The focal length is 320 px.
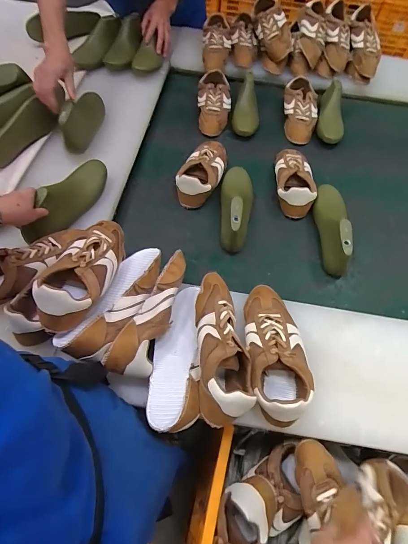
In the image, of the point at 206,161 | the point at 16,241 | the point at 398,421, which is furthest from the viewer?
the point at 206,161

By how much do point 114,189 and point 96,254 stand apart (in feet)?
0.869

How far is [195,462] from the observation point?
94.8 centimetres

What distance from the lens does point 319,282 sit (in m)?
0.751

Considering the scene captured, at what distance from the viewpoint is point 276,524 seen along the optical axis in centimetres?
55.1

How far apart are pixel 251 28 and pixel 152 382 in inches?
46.15

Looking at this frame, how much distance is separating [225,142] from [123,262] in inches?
22.05

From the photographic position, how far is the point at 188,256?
77.6 cm

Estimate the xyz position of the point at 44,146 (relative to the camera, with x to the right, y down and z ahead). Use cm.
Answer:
(-40.2, -31.7, 80.6)

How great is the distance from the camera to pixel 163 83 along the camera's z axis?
105.8 centimetres

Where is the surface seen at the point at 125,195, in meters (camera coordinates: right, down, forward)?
(-0.201, -0.197, 0.822)

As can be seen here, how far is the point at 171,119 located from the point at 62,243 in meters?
0.586

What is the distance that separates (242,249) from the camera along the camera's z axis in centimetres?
77.6

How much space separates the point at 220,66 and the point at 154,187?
579mm

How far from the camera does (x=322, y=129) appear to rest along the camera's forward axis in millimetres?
990

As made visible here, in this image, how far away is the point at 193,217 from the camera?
817mm

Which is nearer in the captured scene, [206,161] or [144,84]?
[206,161]

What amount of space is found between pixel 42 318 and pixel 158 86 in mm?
852

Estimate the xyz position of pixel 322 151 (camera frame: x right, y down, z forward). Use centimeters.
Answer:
(36.5, -37.1, 98.4)

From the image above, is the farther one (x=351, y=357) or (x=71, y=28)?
(x=71, y=28)

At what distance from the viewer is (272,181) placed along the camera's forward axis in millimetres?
905

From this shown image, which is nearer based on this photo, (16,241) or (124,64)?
(16,241)

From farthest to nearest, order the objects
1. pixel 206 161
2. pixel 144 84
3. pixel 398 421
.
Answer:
pixel 144 84 → pixel 206 161 → pixel 398 421
